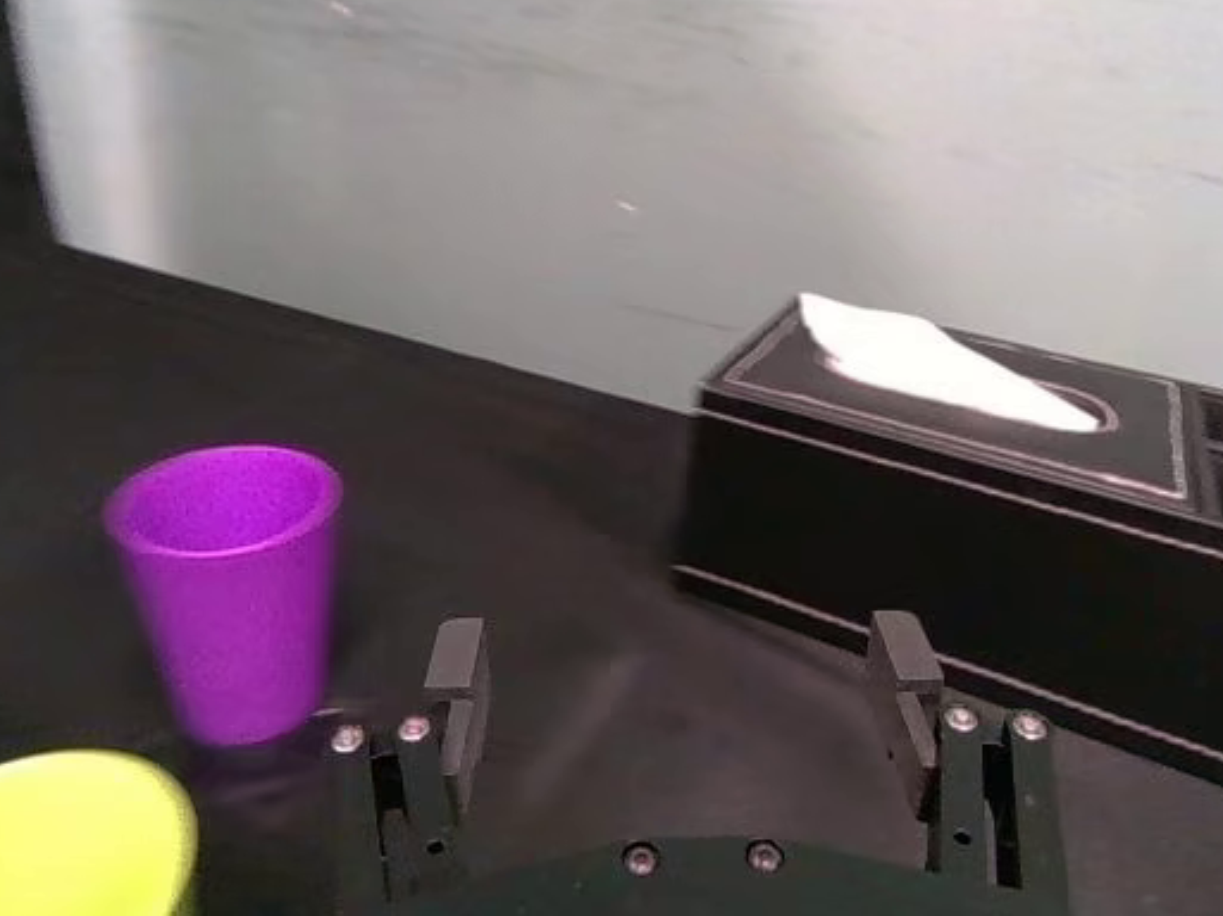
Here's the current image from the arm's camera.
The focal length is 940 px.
The estimated width of the purple cup @ [232, 640] is 5.7 centimeters.
Judging from the image, the purple cup @ [232, 640] is about 9.5 centimeters long.
The purple cup @ [232, 640] is at a depth of 27.8 centimeters.
